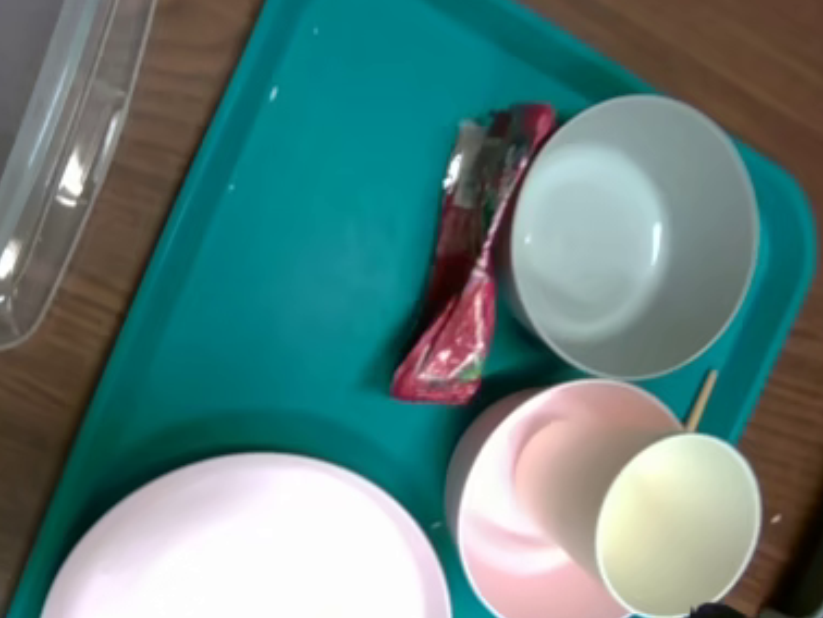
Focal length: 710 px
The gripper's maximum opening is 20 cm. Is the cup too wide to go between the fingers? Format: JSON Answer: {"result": false}
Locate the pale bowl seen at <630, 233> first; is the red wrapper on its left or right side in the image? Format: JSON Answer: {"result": "left"}
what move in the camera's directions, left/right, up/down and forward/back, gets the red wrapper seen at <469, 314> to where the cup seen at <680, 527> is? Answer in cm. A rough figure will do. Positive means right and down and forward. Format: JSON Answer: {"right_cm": 8, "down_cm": 9, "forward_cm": -3}
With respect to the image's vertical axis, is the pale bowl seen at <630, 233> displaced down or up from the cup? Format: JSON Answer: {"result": "up"}
